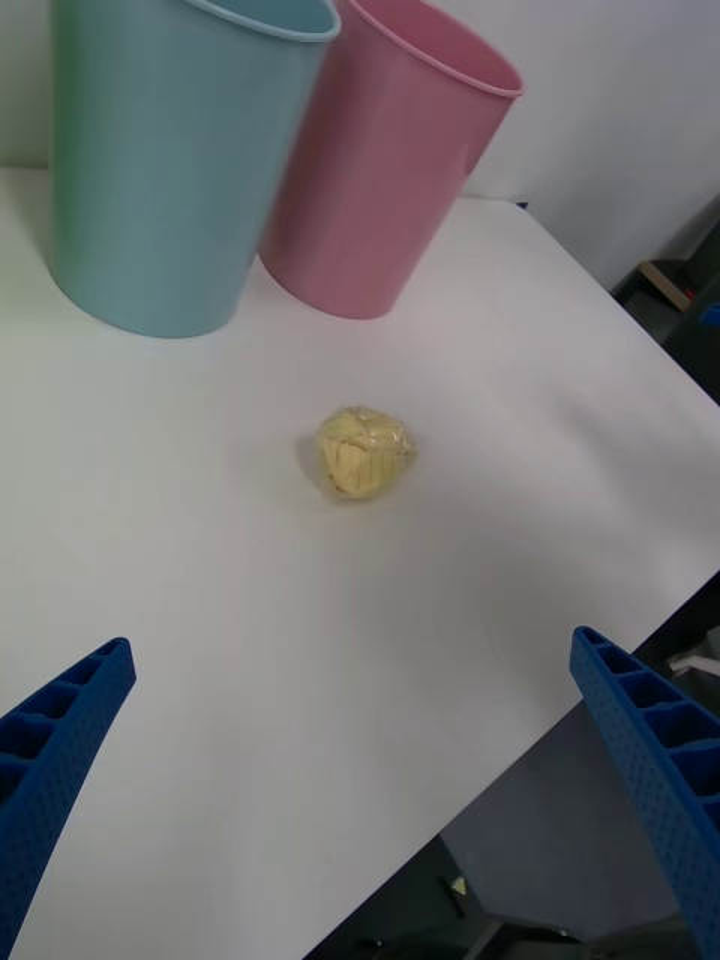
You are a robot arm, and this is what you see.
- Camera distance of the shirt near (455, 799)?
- Not in this picture.
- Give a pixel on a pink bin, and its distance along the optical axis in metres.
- (384, 162), 0.448 meters
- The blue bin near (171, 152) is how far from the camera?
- 0.338 meters.
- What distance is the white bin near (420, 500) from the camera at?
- Not in frame.
